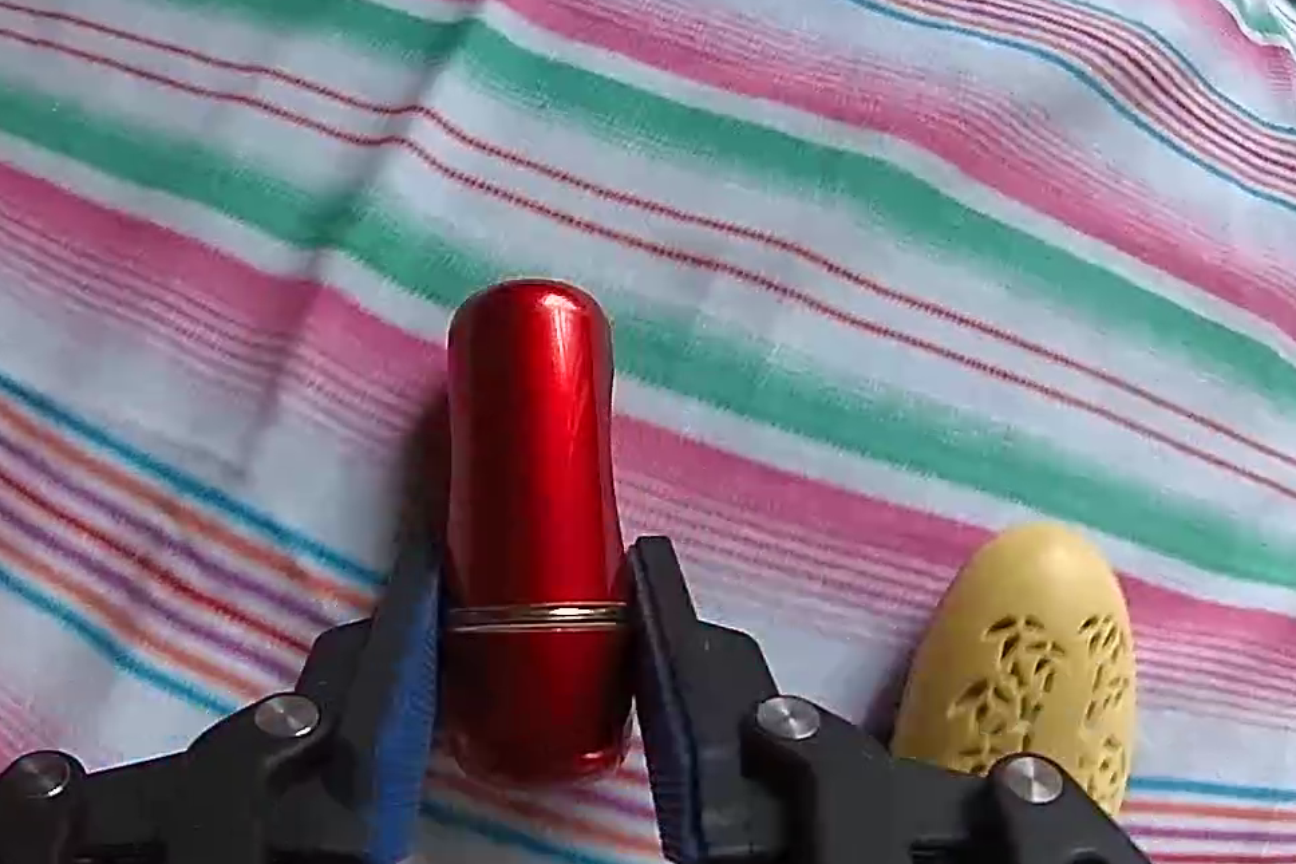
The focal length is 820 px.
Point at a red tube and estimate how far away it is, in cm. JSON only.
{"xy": [533, 649], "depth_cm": 10.0}
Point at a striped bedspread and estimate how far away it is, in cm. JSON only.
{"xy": [964, 196], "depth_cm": 14.9}
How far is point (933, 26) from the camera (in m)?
0.165
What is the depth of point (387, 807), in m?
0.071
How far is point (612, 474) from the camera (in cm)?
11.9
